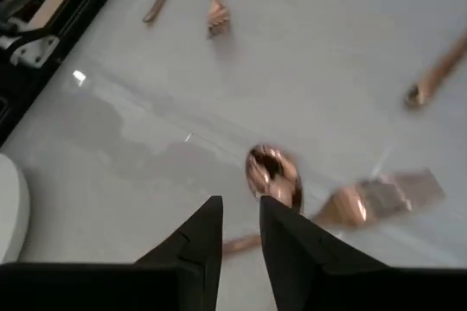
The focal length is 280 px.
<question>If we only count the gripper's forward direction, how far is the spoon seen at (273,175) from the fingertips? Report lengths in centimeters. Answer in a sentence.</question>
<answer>For the fingertips to be even with the spoon seen at (273,175), the arm must advance 7.7 cm.</answer>
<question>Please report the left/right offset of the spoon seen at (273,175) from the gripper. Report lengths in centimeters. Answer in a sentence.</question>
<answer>The lateral move that lines the hand up with the spoon seen at (273,175) is 2.9 cm to the right.</answer>
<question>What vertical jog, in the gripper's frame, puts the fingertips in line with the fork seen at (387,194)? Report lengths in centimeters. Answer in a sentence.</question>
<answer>The gripper's vertical error to the fork seen at (387,194), expressed in its own frame, is 2.0 cm down.</answer>
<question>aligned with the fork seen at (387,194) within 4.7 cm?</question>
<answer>no</answer>
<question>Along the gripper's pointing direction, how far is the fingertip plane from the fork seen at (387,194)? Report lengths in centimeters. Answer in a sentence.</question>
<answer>The axial distance from the jaws to the fork seen at (387,194) is 4.4 cm.</answer>
